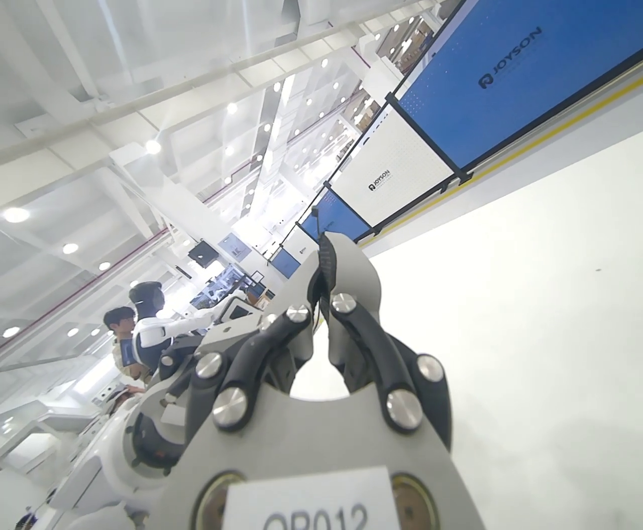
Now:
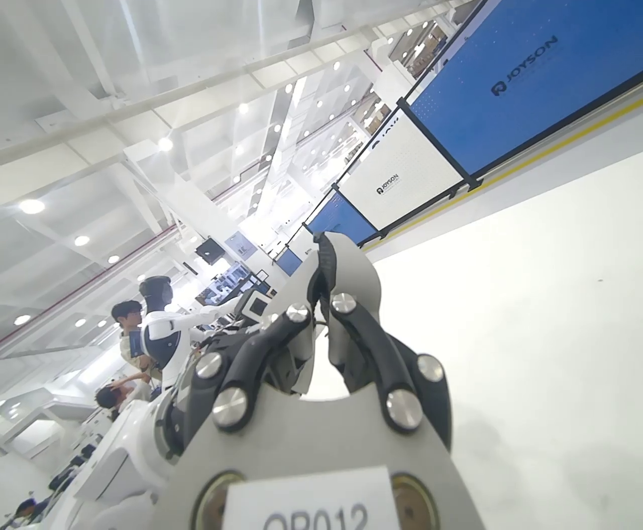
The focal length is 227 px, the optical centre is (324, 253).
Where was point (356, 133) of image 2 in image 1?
[347, 131]
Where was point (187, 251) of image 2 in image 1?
[180, 255]
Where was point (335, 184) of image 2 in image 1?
[327, 182]
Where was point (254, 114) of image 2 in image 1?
[243, 113]
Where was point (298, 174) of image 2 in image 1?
[290, 173]
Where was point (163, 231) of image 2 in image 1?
[155, 235]
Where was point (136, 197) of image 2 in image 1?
[125, 202]
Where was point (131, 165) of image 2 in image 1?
[118, 169]
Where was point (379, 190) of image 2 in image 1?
[371, 187]
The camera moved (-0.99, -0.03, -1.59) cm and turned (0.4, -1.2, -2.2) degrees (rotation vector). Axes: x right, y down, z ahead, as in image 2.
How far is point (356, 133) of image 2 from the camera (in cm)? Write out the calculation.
In image 1: (347, 131)
Lens distortion: small
Corrected for the turn = (347, 131) rotated by (-0.4, 1.2, 2.2) degrees = (356, 134)
Shift in y = 134 - 133 = 1 px, too small to triangulate
Depth ≈ 838.3 cm
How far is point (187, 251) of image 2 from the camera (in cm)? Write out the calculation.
In image 1: (180, 255)
Lens distortion: small
Corrected for the turn = (180, 255) rotated by (-0.4, 1.2, 2.2) degrees = (187, 251)
Shift in x = 187 - 187 = 0 px, too small to triangulate
Depth ≈ 682.1 cm
